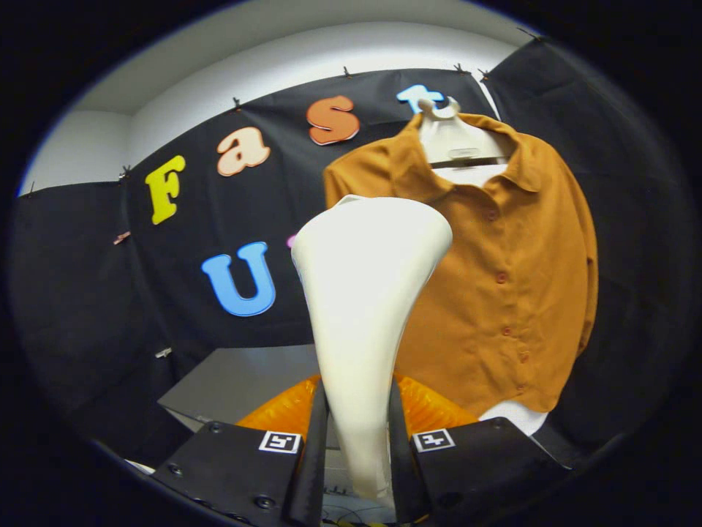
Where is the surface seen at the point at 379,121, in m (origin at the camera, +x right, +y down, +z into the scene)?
(0.103, -0.621, 0.758)

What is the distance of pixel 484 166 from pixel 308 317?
84.4 cm

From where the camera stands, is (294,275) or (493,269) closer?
(493,269)

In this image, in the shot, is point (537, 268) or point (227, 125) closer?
point (537, 268)

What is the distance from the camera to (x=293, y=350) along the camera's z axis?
53.2cm

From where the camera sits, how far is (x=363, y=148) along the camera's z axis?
303 millimetres

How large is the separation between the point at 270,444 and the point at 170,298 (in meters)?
1.269

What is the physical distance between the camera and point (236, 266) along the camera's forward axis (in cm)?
89.9

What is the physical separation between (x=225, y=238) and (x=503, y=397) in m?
1.044

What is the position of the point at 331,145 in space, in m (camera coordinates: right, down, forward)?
(-0.075, -0.505, 0.790)

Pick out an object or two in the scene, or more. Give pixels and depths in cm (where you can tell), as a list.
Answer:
- ochre button-up shirt (514, 278): 27.2 cm
- white garment steamer (364, 293)
- white hanger (455, 139)
- white form (518, 413): 27.0 cm

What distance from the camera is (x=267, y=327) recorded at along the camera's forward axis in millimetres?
944

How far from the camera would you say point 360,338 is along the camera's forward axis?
11.6 centimetres

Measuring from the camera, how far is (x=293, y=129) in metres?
0.780

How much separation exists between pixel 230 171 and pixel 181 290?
2.179 ft

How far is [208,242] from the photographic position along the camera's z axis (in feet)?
2.906

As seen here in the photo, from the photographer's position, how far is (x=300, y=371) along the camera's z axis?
0.449 meters

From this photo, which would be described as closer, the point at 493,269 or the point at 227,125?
the point at 493,269
